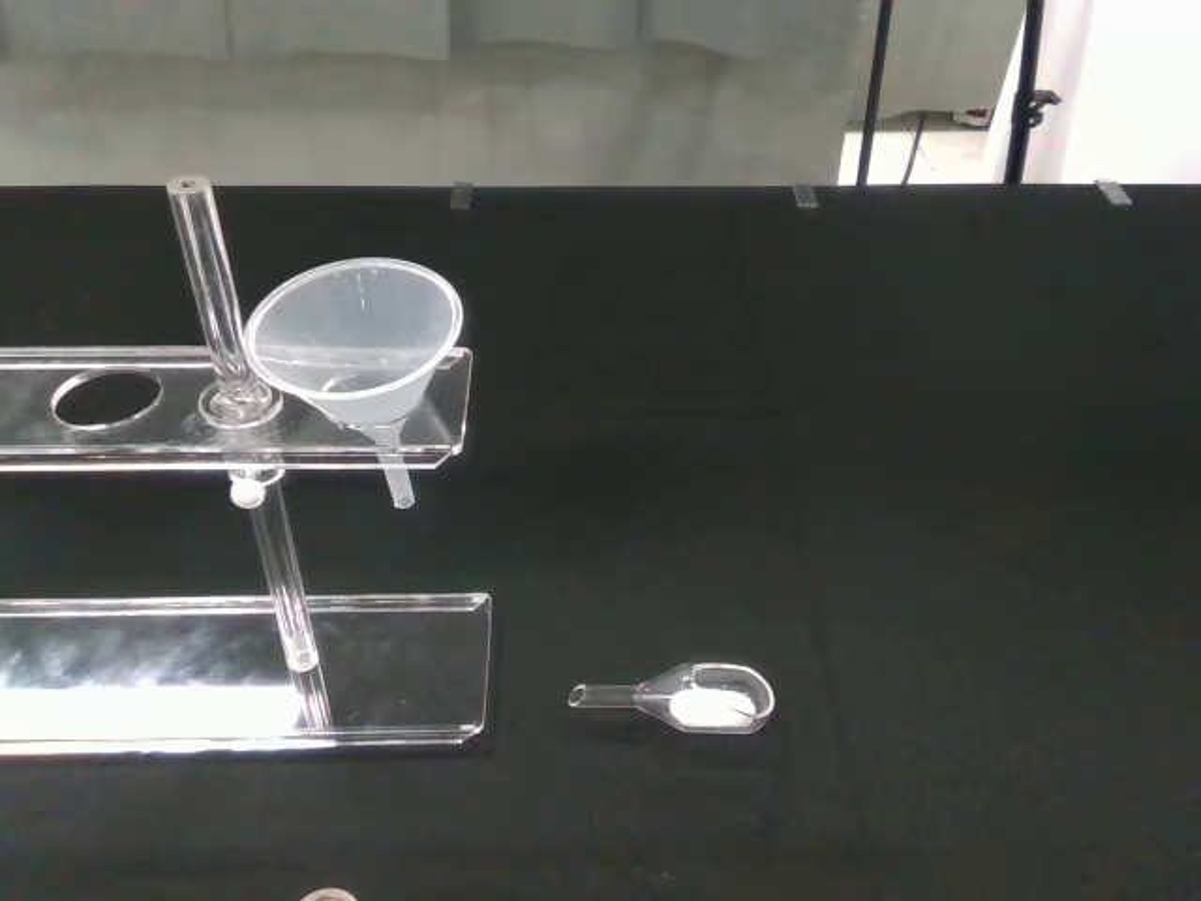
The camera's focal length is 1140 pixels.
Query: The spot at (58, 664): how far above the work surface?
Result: 0.0 cm
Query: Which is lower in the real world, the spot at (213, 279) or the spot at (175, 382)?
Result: the spot at (175, 382)
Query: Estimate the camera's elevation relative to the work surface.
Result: 49.6 cm
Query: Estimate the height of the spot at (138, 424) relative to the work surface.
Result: 18.4 cm
